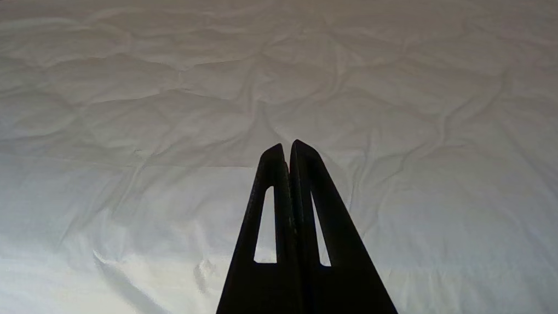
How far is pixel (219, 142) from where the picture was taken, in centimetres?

52

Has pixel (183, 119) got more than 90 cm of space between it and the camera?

No.

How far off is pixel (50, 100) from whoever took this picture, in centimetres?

60

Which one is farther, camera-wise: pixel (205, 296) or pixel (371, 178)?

pixel (371, 178)

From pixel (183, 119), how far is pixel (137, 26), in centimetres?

42

